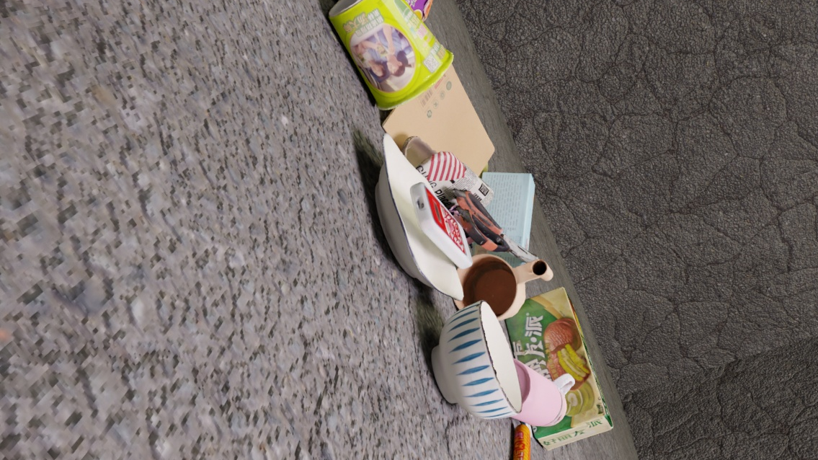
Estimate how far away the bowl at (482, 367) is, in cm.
66.0
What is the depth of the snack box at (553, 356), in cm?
106.3
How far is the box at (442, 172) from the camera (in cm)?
84.9
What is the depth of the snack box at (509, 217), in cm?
97.6
